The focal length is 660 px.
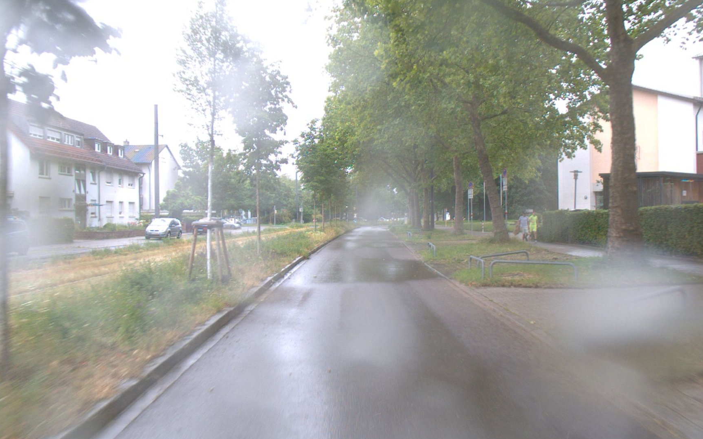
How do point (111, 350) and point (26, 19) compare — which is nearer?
point (26, 19)

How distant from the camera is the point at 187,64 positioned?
42.8 feet

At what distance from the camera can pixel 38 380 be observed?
18.6ft

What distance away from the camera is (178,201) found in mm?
74445

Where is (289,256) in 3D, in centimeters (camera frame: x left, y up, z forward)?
(203, -115, 2165)

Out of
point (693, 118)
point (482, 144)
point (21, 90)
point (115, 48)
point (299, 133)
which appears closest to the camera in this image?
point (21, 90)

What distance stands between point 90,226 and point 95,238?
1065 centimetres

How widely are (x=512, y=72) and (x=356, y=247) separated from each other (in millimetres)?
13537

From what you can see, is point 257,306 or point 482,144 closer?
point 257,306

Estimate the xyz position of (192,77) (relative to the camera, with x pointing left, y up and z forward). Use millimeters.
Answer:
(3193, 2714, 13264)

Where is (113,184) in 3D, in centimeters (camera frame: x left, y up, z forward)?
(2300, 319, 6443)

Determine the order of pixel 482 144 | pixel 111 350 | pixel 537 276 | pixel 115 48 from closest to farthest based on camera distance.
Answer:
pixel 115 48 → pixel 111 350 → pixel 537 276 → pixel 482 144

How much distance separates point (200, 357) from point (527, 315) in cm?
515

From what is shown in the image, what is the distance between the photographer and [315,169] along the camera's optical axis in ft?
135

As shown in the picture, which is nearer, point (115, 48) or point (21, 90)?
point (21, 90)

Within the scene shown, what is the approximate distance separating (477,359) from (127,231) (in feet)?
171

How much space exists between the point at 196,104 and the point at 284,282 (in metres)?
4.50

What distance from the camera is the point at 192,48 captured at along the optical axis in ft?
42.9

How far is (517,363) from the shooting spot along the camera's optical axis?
277 inches

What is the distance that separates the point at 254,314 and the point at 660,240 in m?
15.3

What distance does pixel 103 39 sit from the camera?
565cm

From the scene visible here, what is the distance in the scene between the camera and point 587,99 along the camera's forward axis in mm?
29590

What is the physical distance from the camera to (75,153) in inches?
2236
